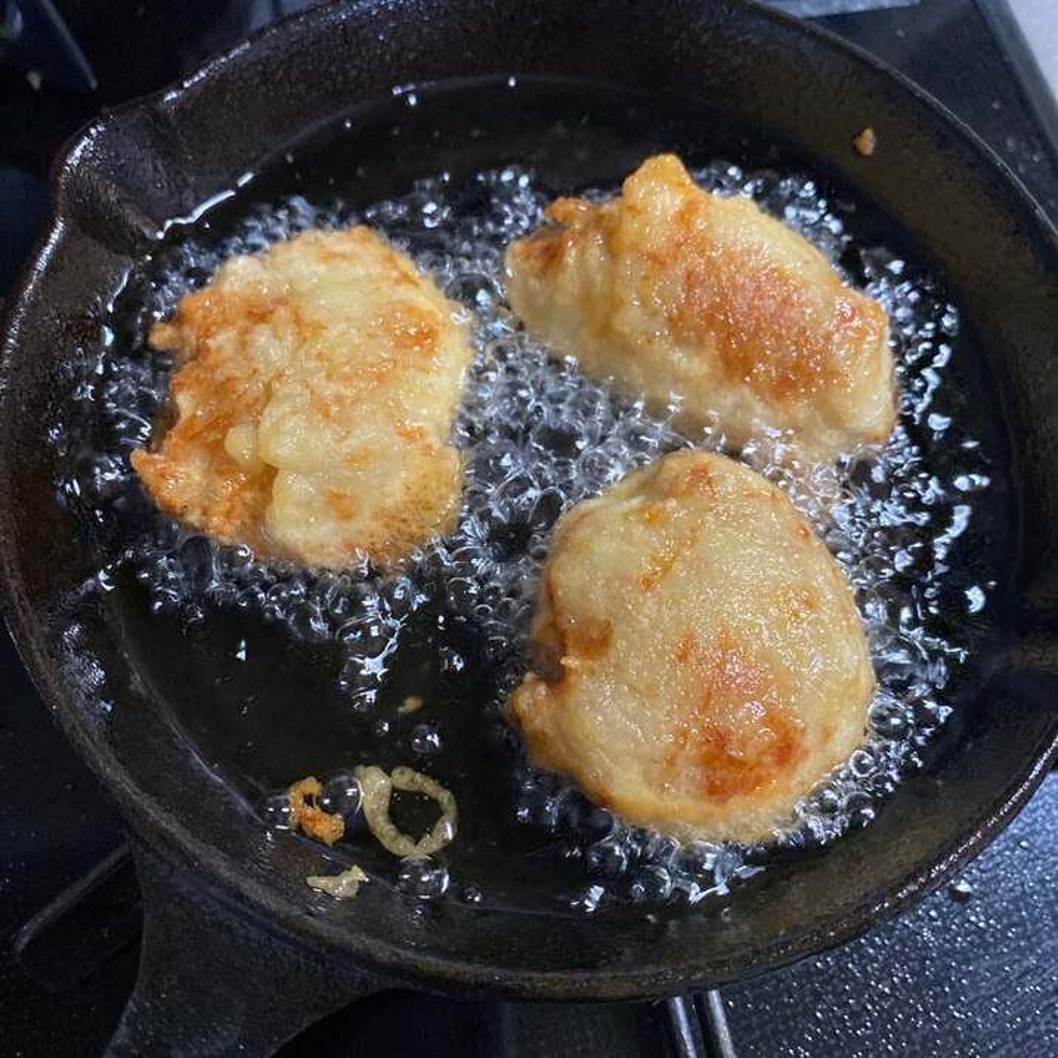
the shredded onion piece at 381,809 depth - 11.8 in
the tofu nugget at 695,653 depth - 11.4 in
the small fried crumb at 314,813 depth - 11.7 in
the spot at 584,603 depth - 11.8 in
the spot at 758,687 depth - 11.3 in
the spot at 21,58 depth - 16.4 in
